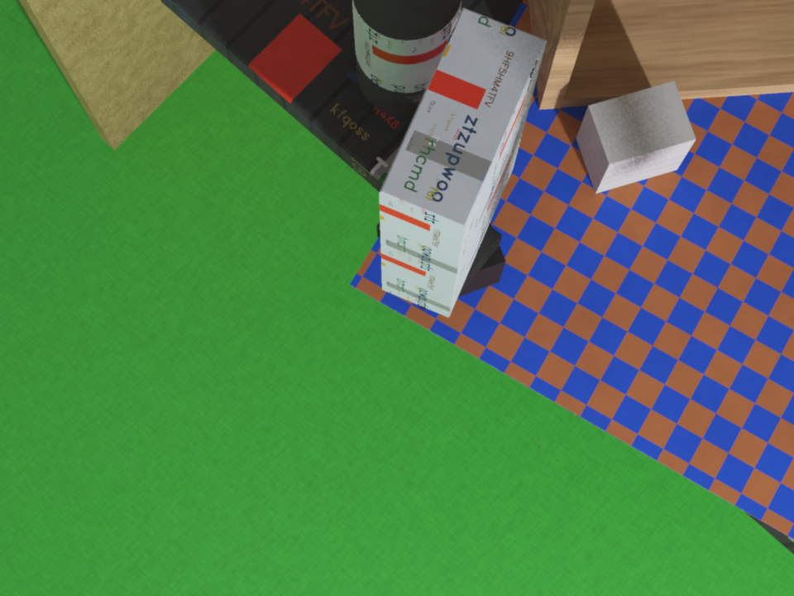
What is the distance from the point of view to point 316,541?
1.511 meters

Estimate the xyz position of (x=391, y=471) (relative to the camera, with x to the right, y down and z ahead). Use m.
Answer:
(-0.006, 0.191, 1.529)

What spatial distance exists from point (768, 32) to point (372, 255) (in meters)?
0.279

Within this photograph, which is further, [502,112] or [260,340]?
[260,340]

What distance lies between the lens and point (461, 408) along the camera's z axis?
5.071 ft

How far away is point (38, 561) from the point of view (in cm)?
150.6

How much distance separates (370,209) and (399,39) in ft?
2.821

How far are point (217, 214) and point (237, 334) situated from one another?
0.471ft

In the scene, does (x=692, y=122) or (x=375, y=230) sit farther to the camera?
(x=375, y=230)

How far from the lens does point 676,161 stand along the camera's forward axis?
32.37 inches

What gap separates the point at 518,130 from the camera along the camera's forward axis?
26.09 inches

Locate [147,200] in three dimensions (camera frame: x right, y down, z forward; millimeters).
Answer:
(-288, -112, 1600)

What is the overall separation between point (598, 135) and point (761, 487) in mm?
224

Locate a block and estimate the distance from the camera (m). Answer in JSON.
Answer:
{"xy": [634, 136], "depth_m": 0.790}

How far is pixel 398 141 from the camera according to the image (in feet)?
2.784

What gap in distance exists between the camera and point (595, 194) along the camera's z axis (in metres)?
0.839

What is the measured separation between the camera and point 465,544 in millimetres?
1511
